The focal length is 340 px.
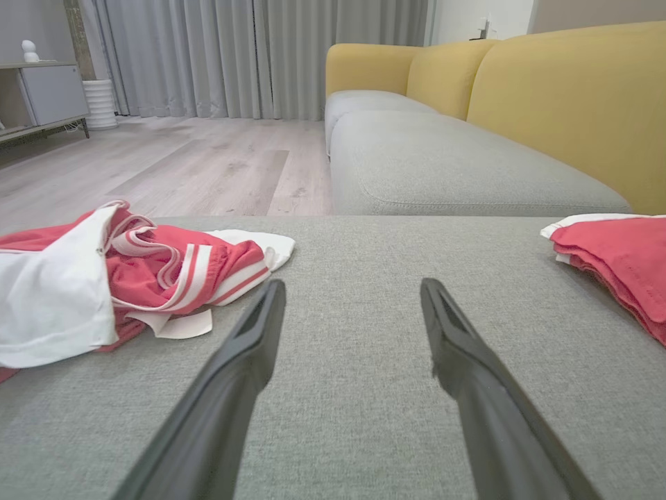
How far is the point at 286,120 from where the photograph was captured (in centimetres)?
347.6

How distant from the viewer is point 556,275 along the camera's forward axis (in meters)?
0.278

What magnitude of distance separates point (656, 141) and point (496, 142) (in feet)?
1.181

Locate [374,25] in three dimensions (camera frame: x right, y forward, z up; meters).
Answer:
(0.396, 3.217, 2.115)

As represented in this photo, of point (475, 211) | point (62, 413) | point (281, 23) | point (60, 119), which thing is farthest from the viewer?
point (281, 23)

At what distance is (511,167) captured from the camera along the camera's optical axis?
0.681m

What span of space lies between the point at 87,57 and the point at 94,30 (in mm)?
660

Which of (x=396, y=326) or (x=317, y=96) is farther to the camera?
(x=317, y=96)

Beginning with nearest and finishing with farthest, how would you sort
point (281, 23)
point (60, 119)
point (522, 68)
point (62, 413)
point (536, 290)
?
point (62, 413)
point (536, 290)
point (522, 68)
point (60, 119)
point (281, 23)

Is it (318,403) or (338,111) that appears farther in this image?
(338,111)

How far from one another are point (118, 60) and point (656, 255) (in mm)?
4156

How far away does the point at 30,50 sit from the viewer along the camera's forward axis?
2208mm

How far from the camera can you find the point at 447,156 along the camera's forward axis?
2.380 ft

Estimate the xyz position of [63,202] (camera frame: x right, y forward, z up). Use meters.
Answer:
(-1.123, 1.449, 0.198)

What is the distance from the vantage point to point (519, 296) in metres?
0.252

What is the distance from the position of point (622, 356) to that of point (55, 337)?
1.146 feet

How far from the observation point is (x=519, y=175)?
646 millimetres

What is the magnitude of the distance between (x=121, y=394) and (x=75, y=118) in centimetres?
290.0

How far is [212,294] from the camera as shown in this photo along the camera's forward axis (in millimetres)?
240

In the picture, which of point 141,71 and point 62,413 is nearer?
point 62,413

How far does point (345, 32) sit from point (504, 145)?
2.957 m

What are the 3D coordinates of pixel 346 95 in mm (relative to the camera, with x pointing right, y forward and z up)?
(89, 2210, 992)

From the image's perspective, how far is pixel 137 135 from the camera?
2.661 m
